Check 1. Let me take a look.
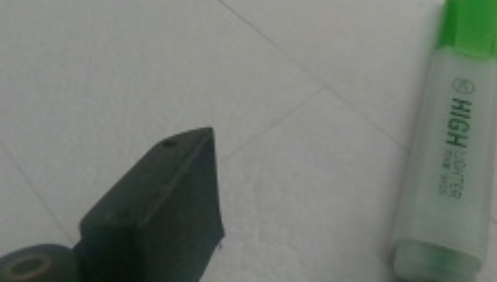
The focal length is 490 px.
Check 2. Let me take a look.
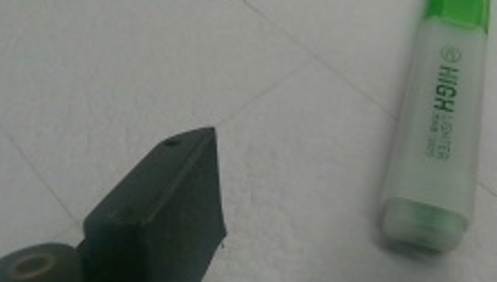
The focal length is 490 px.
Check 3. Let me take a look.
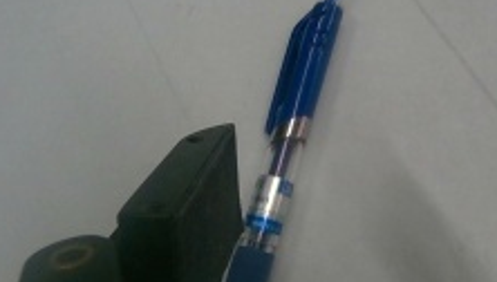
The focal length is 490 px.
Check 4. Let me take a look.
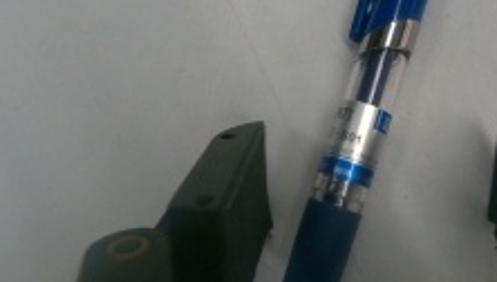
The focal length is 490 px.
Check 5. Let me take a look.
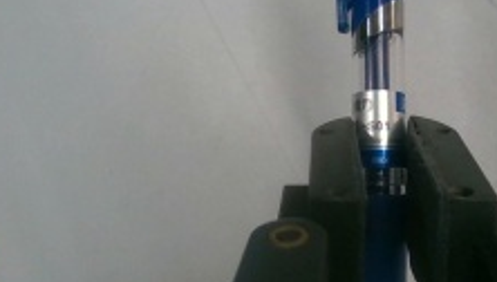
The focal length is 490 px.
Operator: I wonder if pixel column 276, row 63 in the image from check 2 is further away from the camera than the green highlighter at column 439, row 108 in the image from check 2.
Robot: yes
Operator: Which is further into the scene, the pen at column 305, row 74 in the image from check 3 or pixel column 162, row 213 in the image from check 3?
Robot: the pen at column 305, row 74 in the image from check 3
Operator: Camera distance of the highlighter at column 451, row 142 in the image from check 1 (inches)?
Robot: 5.4 inches
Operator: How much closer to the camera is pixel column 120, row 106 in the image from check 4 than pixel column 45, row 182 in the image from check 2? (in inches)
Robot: 1.3 inches
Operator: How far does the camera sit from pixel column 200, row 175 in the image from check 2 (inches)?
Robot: 3.6 inches
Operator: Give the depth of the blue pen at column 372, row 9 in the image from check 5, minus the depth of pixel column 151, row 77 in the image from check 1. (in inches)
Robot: -3.6 inches
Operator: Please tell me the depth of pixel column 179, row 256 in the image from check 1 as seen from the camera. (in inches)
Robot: 3.2 inches
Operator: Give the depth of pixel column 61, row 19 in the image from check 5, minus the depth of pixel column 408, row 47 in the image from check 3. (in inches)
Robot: 1.7 inches
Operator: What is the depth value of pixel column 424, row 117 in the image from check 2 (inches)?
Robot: 5.5 inches
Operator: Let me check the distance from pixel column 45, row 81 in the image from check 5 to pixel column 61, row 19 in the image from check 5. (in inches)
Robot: 1.1 inches
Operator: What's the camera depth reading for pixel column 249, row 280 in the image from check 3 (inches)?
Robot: 5.6 inches
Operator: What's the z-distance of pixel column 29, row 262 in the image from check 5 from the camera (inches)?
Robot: 7.1 inches
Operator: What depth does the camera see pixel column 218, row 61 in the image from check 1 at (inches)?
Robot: 7.2 inches
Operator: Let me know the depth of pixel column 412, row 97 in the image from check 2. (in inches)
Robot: 5.8 inches
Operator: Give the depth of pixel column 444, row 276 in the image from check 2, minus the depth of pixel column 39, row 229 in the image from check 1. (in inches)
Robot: -0.9 inches
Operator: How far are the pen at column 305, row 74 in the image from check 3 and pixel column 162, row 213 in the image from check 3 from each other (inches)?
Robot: 3.9 inches
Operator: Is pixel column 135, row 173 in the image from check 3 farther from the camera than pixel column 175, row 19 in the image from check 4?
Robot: yes
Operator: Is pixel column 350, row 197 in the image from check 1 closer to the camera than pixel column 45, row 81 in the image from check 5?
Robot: yes
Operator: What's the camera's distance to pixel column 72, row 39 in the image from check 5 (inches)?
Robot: 8.0 inches
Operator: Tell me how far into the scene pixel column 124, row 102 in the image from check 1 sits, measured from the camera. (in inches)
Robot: 6.9 inches
